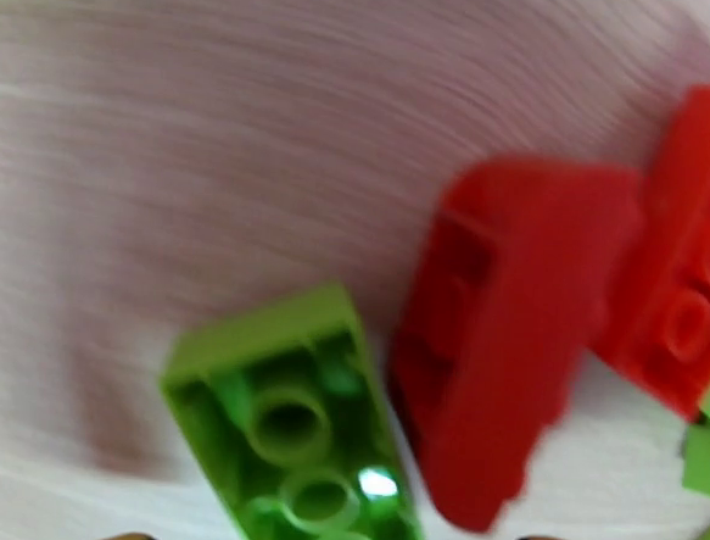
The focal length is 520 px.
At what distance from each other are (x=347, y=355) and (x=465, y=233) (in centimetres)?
2.6

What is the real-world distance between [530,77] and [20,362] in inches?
4.63

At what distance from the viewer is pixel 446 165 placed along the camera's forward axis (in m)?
0.091

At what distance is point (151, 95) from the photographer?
81 mm

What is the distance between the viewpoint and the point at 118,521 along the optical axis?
10.1 cm

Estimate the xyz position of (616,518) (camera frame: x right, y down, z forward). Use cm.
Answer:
(8.0, 7.2, 12.4)

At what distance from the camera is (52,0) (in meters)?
0.073

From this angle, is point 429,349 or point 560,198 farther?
point 429,349

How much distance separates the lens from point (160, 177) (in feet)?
0.278

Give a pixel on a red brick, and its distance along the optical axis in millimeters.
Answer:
(506, 324), 64 millimeters

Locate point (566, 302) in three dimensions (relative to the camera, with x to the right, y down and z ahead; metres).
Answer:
(0.029, 0.004, 0.065)

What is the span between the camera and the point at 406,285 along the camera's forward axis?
96 millimetres

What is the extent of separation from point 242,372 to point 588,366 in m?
0.077

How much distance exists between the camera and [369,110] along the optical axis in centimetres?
8.7

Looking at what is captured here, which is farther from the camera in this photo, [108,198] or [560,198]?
[108,198]

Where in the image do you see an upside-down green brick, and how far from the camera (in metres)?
(305, 471), 0.080 metres

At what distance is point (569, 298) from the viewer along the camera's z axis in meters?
0.065
